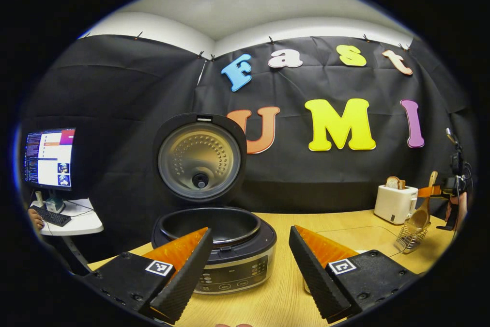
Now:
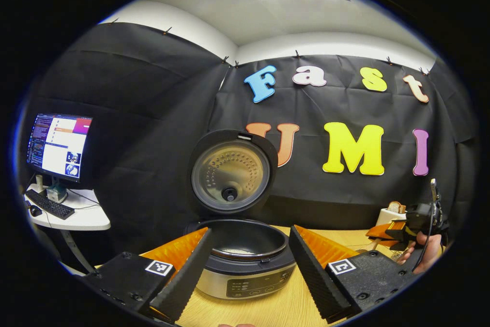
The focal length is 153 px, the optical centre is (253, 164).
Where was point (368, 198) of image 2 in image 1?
[362, 175]
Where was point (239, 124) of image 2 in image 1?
[220, 115]
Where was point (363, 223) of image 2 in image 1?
[361, 203]
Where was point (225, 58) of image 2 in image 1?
[201, 53]
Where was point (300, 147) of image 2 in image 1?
[283, 129]
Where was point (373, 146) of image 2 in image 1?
[359, 119]
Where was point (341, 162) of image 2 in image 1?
[327, 139]
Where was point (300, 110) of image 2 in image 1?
[279, 92]
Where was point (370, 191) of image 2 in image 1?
[364, 167]
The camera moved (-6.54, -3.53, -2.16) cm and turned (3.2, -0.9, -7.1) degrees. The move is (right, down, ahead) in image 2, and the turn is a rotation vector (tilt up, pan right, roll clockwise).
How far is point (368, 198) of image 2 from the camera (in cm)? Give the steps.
Match in image 1: (362, 175)
Lens distortion: too large to triangulate
Estimated depth ≈ 57.7 cm
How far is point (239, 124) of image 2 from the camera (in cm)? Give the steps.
Match in image 1: (220, 115)
Lens distortion: too large to triangulate
Estimated depth ≈ 94.6 cm
